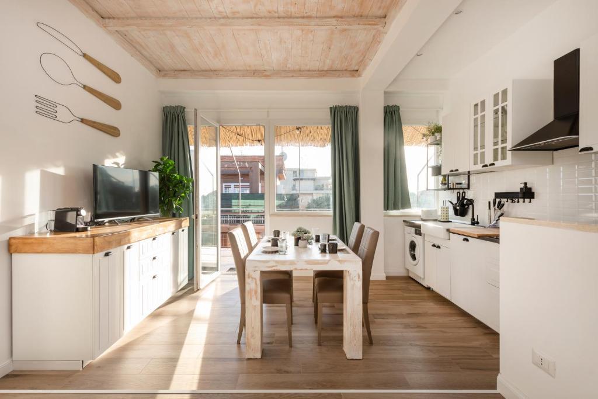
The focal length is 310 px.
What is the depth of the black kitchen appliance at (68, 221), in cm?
243.6
